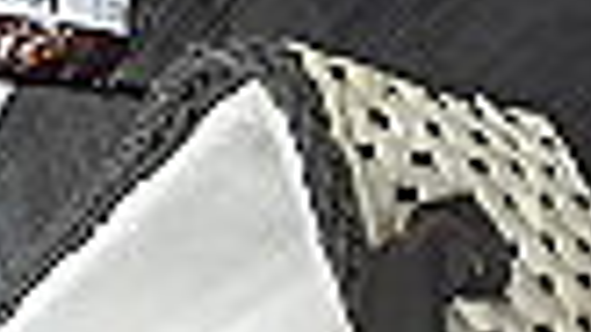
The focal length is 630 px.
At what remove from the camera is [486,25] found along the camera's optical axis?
2.638 ft

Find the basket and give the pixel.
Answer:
(529, 306)

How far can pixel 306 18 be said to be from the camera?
1014 mm

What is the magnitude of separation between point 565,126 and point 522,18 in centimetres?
14.2

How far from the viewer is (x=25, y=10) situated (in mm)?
886

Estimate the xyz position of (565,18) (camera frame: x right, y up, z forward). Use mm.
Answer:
(306, 167, 736)

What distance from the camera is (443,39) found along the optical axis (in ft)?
2.771

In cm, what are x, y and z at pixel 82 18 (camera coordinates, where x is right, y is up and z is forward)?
(-31.0, 21.5, 91.9)

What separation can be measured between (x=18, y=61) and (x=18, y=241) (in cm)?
96.6

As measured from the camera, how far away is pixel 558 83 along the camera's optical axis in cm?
73.9

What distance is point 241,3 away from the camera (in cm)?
111.8

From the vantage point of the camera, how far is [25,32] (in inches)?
35.22

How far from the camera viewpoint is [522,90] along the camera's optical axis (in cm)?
77.0
